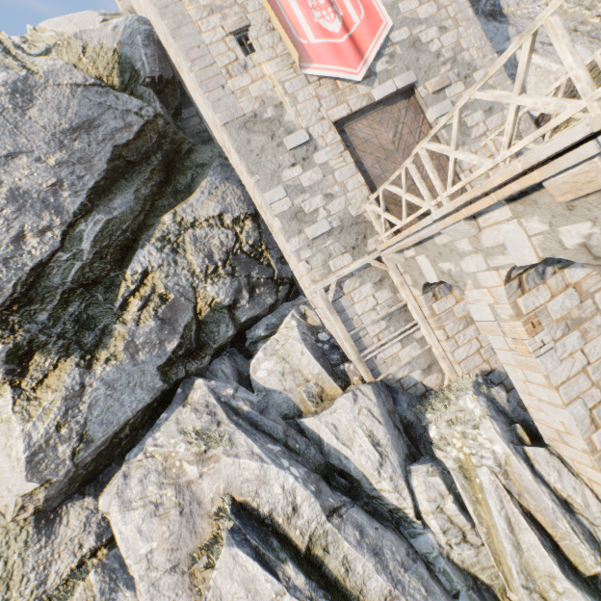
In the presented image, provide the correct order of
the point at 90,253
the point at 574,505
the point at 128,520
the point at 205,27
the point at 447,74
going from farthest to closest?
the point at 447,74, the point at 205,27, the point at 90,253, the point at 128,520, the point at 574,505

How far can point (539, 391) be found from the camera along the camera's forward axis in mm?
6253

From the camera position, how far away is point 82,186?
8646 mm

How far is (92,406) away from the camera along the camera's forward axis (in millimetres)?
7630

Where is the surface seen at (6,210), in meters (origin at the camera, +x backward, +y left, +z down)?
(-7.75, 7.32, -2.24)

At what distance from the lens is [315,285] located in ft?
29.5

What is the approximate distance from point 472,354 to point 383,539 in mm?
5306

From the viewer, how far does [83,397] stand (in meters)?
7.59

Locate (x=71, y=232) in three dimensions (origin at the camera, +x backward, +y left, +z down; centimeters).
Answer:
(-822, 605, -180)

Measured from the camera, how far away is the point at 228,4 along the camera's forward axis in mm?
9095

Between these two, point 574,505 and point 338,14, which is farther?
point 338,14

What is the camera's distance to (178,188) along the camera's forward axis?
1069 centimetres

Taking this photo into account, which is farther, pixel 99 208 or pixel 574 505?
pixel 99 208

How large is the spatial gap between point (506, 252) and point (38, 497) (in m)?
11.7

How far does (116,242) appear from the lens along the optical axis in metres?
8.96

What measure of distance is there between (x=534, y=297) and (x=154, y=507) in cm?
941

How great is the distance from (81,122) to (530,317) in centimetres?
1260

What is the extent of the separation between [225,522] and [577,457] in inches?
288

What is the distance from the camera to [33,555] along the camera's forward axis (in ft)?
24.6

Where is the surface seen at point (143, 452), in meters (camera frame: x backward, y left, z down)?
(-7.98, 4.06, 3.91)

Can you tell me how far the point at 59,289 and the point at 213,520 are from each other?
688 centimetres

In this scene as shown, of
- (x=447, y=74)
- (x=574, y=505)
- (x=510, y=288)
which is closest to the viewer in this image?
(x=510, y=288)

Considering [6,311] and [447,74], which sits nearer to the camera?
[6,311]
